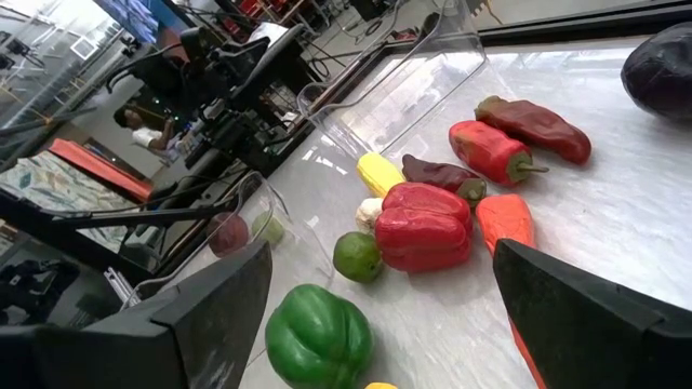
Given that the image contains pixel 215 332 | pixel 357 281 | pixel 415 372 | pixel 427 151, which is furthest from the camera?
pixel 427 151

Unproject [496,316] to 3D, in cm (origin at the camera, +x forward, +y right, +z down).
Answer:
(24.6, 10.4, 8.4)

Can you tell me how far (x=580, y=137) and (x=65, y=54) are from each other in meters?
5.34

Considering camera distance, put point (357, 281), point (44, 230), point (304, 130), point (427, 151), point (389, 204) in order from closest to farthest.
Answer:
point (389, 204), point (357, 281), point (427, 151), point (44, 230), point (304, 130)

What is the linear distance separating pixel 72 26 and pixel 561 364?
544.5cm

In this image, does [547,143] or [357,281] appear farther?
[357,281]

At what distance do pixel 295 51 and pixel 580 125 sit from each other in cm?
114.9

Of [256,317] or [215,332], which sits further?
[256,317]

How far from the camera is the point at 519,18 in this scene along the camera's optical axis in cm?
46.2

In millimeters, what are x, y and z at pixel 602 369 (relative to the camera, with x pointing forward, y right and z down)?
(67, 49, 33)

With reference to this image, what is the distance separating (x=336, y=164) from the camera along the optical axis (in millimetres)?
575

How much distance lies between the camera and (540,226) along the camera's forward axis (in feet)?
0.89

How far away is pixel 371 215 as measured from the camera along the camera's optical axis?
1.141ft

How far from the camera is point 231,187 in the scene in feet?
2.76

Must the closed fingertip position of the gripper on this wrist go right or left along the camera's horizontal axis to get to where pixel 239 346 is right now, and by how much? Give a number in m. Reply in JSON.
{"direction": "left", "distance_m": 0.037}

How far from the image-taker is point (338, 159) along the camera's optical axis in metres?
0.58

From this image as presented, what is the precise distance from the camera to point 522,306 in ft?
0.30

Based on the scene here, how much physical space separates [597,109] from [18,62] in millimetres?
5410

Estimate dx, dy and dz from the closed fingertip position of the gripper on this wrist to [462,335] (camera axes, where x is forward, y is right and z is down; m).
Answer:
(0.143, 0.071, 0.081)

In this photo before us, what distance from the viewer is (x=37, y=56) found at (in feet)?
12.83

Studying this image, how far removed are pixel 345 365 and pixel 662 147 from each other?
0.28m

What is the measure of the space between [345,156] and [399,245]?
313 millimetres

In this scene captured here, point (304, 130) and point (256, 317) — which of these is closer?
point (256, 317)

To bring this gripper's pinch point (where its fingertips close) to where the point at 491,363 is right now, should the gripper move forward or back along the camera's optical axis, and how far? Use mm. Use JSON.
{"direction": "forward", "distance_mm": 119}

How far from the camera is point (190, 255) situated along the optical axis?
74.3 centimetres

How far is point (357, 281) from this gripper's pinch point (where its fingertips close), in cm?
23.6

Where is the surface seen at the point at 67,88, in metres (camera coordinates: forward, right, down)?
(4.105, -3.304, -1.275)
